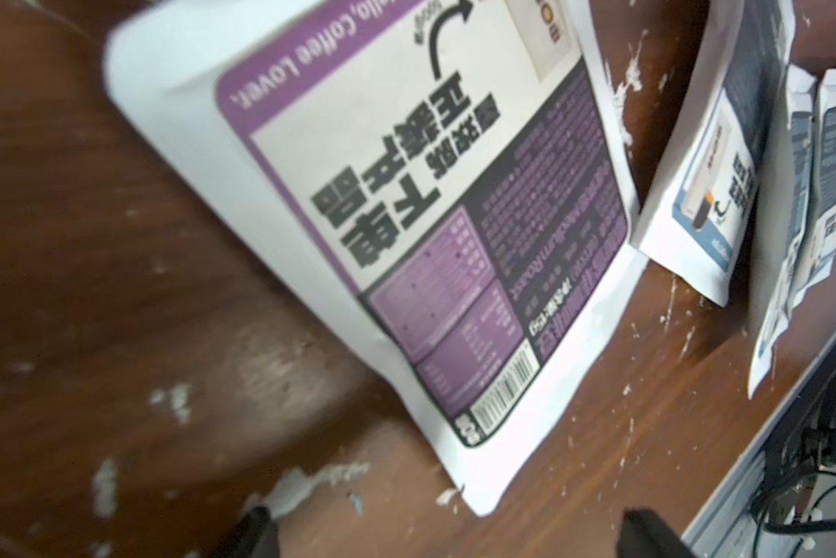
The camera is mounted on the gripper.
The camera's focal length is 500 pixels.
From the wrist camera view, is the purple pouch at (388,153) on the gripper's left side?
yes
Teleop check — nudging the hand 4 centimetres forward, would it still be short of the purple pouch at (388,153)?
no
